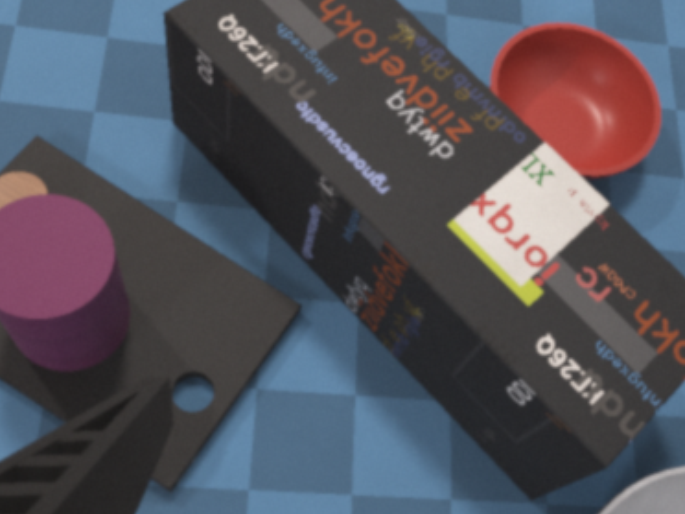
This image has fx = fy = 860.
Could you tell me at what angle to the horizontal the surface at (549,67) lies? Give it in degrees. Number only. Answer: 46
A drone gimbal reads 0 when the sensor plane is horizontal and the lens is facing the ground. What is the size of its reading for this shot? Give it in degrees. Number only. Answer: 25
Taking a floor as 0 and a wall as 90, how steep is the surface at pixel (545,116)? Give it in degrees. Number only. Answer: 0
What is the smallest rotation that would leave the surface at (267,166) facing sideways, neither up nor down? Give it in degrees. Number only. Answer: 0
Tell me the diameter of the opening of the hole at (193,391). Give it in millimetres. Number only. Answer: 15
